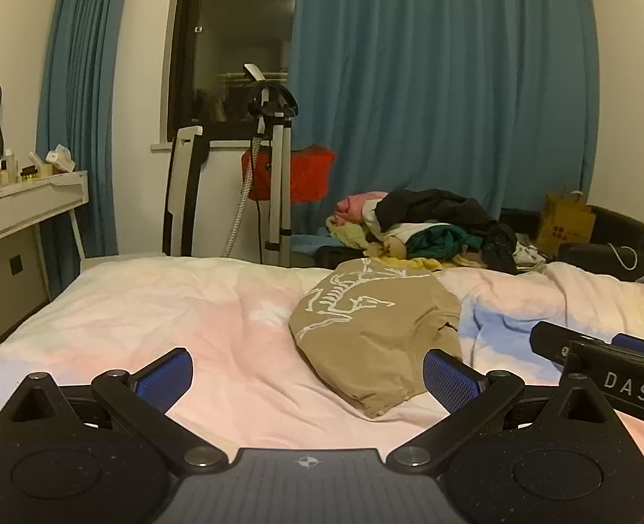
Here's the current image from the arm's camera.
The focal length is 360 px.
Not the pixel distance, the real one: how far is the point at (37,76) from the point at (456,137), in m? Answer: 2.33m
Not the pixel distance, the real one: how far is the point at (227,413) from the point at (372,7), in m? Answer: 1.73m
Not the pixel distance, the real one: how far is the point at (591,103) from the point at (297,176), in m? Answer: 1.76m
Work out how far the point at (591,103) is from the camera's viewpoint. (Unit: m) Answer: 1.47m
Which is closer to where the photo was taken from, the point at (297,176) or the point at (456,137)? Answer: the point at (297,176)
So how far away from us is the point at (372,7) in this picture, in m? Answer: 1.37m
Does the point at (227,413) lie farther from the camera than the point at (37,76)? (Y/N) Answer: N
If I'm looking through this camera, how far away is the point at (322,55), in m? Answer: 1.47m
